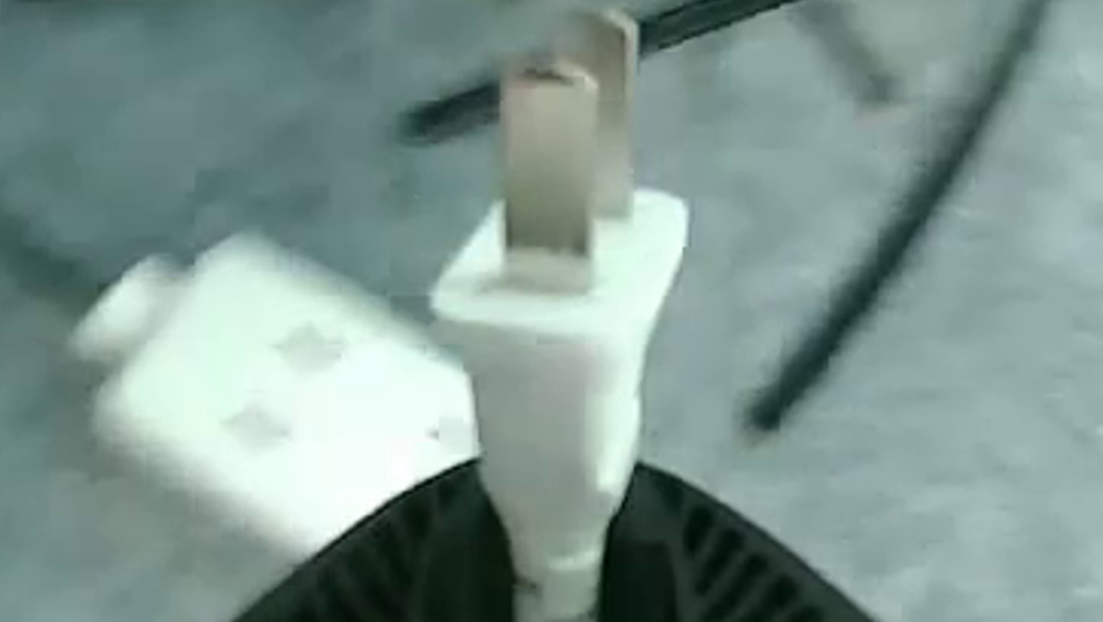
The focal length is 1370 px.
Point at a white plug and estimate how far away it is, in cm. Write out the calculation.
Pixel: (565, 315)
Opposite edges: (434, 320), (643, 363)
Size in the image = √((643 - 434)² + (363 - 320)²) = 213 px
Physical size ≈ 1.4 cm
Depth = focal length × physical size / size in the image = 1370 × 1.4 / 213 = 9.0 cm
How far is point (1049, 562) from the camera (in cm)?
21.4
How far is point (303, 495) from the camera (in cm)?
16.9
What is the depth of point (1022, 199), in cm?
22.5
